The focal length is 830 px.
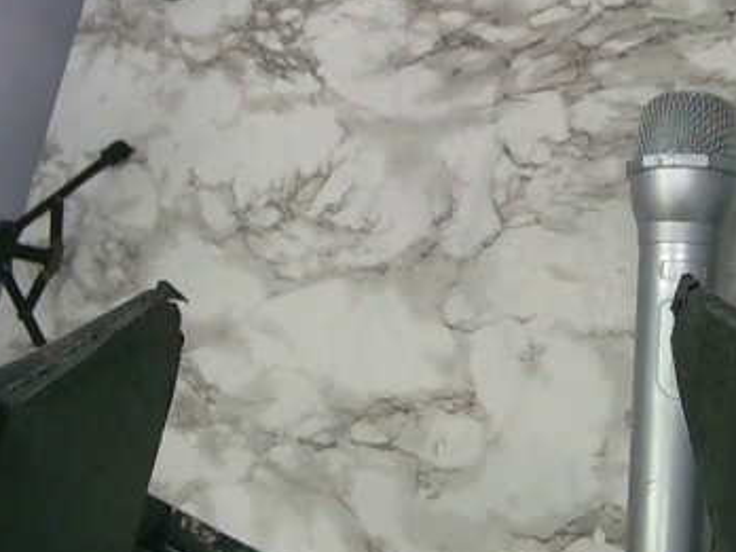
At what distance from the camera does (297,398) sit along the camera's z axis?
50.0 centimetres

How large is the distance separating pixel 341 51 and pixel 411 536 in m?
0.29

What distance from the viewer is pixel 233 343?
0.55 m

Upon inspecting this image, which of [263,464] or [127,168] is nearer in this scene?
[263,464]

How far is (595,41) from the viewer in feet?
1.31

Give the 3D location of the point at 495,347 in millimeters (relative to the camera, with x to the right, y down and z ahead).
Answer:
(63, 35, 410)

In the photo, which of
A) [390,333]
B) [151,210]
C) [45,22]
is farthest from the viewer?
[45,22]

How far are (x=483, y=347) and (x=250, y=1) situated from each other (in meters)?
0.34

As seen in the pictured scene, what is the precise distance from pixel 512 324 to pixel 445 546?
11.1cm

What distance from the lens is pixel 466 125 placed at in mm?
447

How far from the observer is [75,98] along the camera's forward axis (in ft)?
2.52

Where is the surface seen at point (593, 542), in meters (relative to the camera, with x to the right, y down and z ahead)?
(0.097, 0.114, 0.359)

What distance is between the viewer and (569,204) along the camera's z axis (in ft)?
1.29

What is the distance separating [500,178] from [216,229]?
233mm

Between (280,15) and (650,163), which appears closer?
(650,163)

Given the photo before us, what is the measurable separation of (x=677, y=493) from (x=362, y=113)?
29.4 cm

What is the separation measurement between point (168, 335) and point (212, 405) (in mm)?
416

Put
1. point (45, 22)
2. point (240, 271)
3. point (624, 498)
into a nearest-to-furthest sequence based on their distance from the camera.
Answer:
point (624, 498) → point (240, 271) → point (45, 22)

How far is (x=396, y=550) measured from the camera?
431 millimetres

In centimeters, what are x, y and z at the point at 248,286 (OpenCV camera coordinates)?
(-7.6, 0.6, 54.9)

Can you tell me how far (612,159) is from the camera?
0.38m

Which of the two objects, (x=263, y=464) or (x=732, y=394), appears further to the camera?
(x=263, y=464)

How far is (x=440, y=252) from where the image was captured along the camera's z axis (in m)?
0.45
